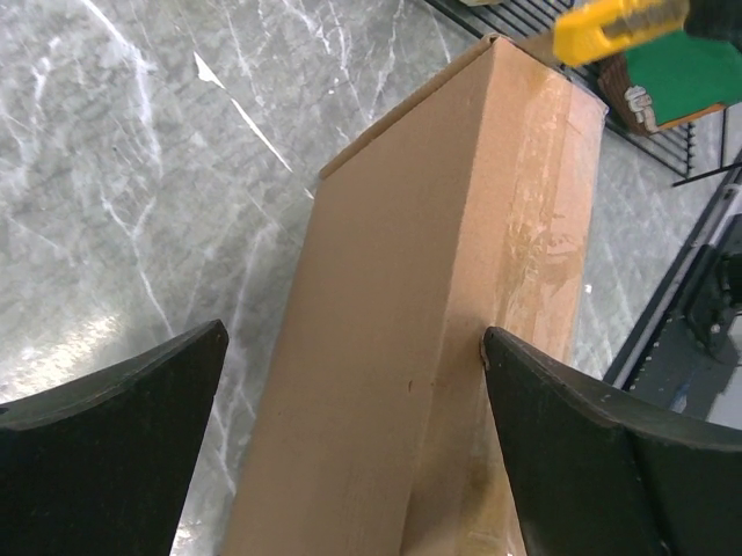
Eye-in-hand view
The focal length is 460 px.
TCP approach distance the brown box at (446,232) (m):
0.033
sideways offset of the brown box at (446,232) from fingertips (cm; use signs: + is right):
3.3
